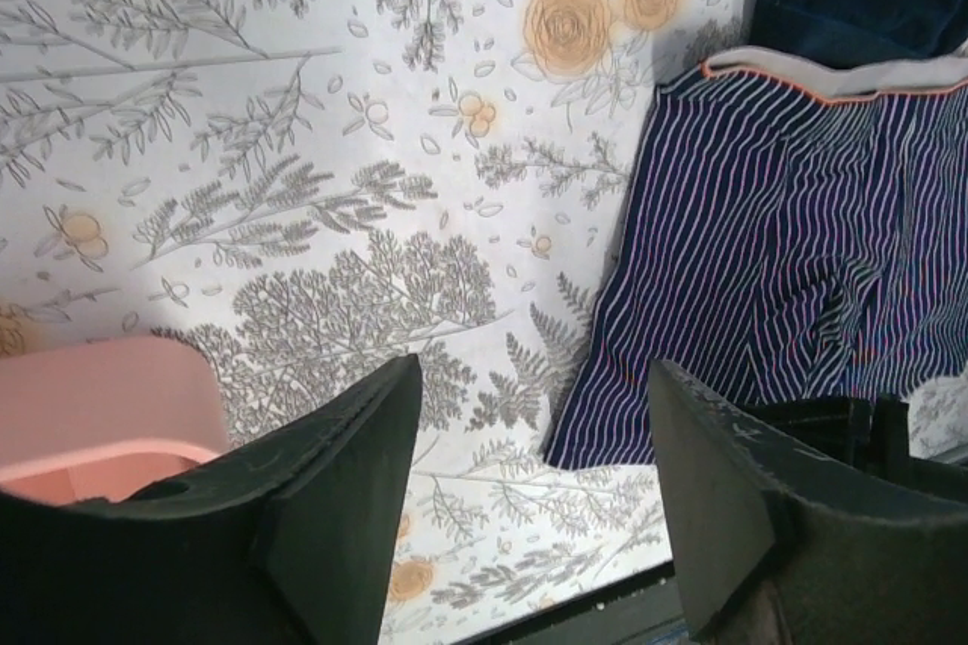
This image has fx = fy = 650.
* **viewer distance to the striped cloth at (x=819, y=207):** 36.3 cm
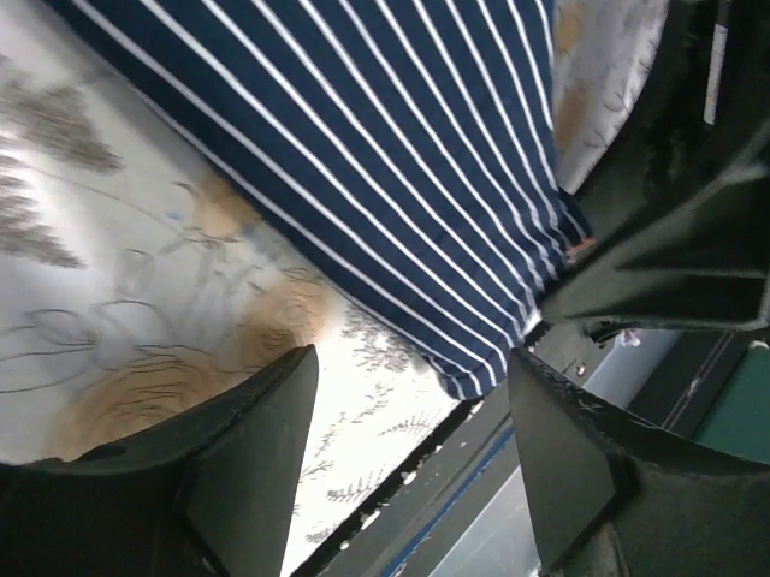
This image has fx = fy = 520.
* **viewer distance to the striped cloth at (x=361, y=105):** 11.6 cm
